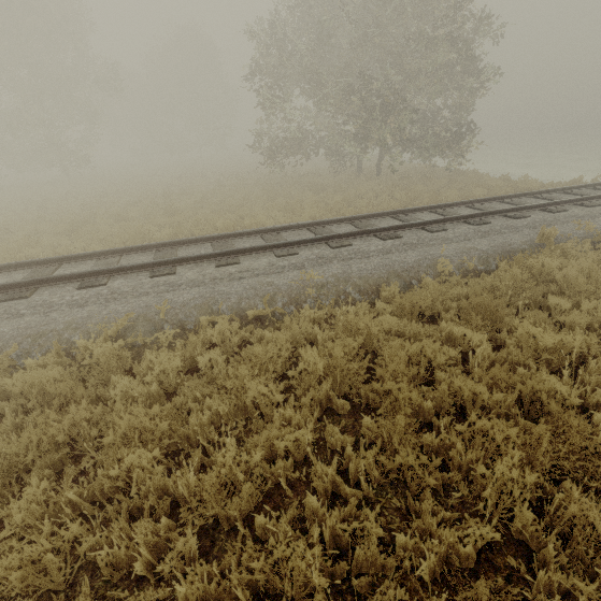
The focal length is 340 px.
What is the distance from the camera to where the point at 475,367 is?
4.88 m

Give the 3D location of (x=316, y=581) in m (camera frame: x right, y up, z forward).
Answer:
(0.12, -2.02, 2.47)

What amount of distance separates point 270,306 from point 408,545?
14.7 ft

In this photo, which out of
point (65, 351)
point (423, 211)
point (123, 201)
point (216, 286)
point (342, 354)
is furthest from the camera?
point (123, 201)

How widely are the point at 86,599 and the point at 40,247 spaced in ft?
38.6

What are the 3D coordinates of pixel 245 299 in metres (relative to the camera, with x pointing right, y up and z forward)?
(-1.05, 0.02, 6.65)

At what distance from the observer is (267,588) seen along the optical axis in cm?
280

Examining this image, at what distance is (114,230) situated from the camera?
13950 millimetres

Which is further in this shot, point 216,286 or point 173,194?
point 173,194

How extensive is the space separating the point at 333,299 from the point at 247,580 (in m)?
4.43

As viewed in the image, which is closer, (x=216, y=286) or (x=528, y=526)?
(x=528, y=526)

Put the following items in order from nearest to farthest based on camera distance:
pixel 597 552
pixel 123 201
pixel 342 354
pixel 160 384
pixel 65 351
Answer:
pixel 597 552 < pixel 342 354 < pixel 160 384 < pixel 65 351 < pixel 123 201

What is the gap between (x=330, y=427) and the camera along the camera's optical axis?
4.22 meters

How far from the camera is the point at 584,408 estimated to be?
4.24 metres

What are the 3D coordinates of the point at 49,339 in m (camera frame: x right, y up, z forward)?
(-4.20, -0.65, 5.90)

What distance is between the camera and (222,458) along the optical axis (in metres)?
3.46

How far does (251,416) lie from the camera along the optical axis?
4529 mm

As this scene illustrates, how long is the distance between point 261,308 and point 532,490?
480 cm

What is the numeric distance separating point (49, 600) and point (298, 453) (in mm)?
2396

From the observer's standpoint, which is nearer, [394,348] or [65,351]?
[394,348]

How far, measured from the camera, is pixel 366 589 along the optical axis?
2.75m
